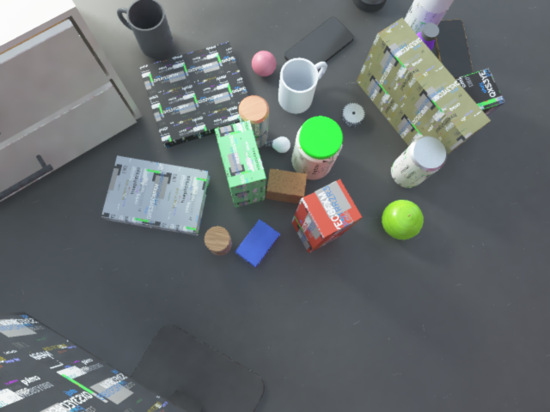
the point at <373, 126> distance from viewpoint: 91.0 cm
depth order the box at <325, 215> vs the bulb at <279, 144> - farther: the bulb
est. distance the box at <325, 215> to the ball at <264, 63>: 38.1 cm
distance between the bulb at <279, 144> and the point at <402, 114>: 24.4 cm
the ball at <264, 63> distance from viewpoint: 88.0 cm
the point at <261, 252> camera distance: 81.7 cm
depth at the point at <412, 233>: 80.8 cm
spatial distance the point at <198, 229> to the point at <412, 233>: 40.2 cm
